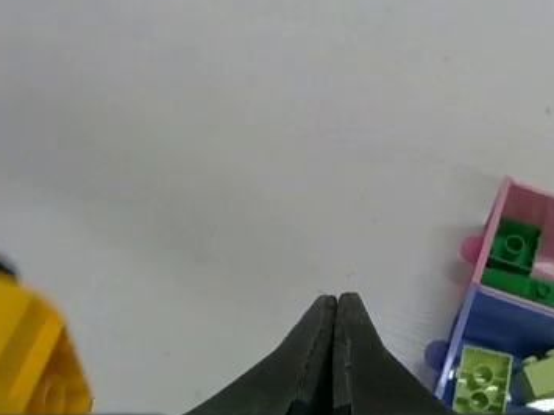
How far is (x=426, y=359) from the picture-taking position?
36.8 centimetres

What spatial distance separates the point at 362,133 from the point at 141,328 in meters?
0.217

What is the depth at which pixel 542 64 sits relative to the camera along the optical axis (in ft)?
1.588

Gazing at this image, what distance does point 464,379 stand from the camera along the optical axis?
364 millimetres

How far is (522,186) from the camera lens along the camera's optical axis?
0.364m

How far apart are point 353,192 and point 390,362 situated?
0.364 meters

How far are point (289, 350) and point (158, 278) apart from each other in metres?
0.355

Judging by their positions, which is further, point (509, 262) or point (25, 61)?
point (25, 61)

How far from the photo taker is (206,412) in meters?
0.082

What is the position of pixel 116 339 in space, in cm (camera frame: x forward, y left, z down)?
(43.6, 10.8, 9.0)

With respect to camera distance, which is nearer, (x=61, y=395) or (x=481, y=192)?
(x=61, y=395)

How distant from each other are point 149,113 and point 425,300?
263 millimetres

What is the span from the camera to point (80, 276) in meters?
0.459

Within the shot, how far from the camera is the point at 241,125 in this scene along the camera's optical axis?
19.51 inches

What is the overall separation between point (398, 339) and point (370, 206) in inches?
3.96

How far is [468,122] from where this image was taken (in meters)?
0.470

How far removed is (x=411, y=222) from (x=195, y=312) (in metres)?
0.165

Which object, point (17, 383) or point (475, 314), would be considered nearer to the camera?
point (17, 383)

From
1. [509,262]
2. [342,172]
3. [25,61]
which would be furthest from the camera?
[25,61]

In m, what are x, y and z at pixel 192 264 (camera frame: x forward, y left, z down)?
(0.451, 0.059, 0.041)

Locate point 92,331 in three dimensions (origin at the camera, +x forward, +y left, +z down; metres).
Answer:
(0.441, 0.125, 0.086)

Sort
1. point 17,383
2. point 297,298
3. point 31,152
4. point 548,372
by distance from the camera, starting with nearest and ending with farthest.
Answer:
point 17,383 < point 548,372 < point 297,298 < point 31,152

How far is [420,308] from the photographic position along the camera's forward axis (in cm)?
41.5
